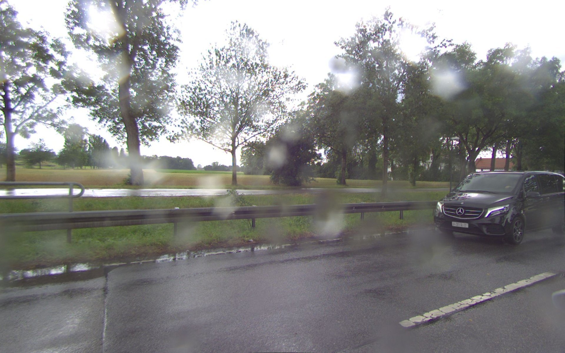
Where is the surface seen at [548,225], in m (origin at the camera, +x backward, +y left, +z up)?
(-8.15, -7.42, -1.26)

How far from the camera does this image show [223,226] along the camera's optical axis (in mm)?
8219

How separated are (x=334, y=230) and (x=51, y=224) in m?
6.31

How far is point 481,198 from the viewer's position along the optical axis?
7942 mm

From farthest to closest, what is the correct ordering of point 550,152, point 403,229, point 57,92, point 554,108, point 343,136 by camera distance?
1. point 550,152
2. point 554,108
3. point 343,136
4. point 57,92
5. point 403,229

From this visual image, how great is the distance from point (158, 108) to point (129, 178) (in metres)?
5.67

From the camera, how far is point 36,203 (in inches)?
390

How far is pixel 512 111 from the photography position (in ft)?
74.0

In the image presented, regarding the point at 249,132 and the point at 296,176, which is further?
the point at 296,176

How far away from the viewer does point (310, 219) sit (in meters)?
8.62

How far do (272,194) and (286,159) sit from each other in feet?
37.1

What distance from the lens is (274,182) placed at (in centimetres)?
3058

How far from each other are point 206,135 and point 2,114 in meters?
12.5

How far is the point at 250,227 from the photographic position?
7486 millimetres

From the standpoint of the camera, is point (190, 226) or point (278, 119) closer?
point (190, 226)

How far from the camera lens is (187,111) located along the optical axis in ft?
76.1

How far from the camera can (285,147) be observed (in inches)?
1165

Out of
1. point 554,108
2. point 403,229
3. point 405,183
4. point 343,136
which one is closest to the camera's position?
point 403,229

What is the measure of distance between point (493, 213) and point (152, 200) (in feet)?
41.1

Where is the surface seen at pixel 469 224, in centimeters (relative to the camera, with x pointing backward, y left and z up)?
(-819, -523, -125)

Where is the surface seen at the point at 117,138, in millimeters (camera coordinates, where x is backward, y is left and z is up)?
(-22352, 12911, 2950)

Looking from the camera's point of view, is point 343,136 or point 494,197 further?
point 343,136

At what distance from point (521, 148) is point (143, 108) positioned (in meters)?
37.7
